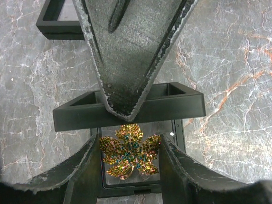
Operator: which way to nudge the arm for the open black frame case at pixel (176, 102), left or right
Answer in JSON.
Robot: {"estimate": "right"}
